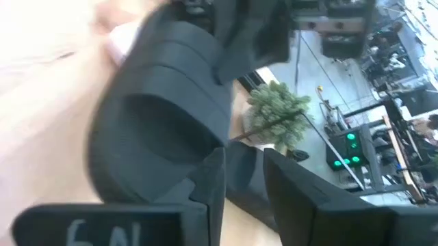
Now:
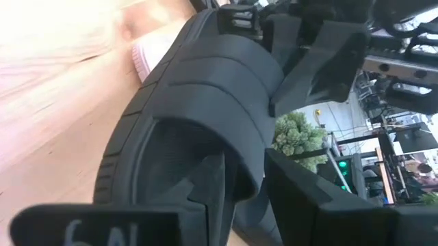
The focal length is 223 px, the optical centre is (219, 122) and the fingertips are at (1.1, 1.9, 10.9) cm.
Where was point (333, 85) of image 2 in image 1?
[272, 48]
